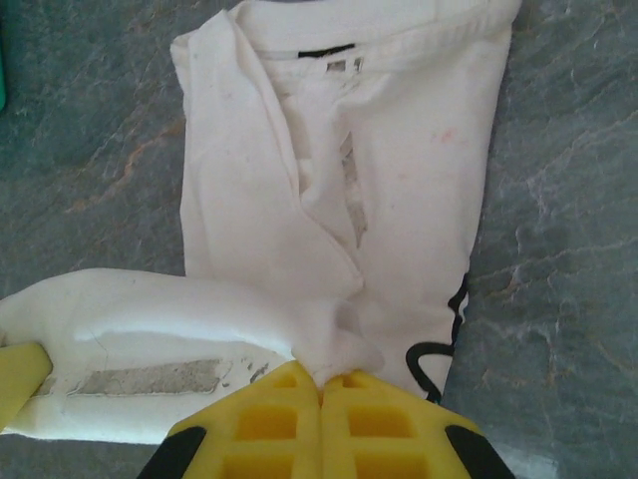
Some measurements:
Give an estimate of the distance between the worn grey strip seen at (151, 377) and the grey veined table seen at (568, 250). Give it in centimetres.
approx. 18.9 centimetres
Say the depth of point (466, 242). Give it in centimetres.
approx. 19.6 centimetres
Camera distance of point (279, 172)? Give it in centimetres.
approx. 21.8 centimetres
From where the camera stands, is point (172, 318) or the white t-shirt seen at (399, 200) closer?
point (172, 318)
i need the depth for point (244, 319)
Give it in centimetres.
approx. 11.3 centimetres
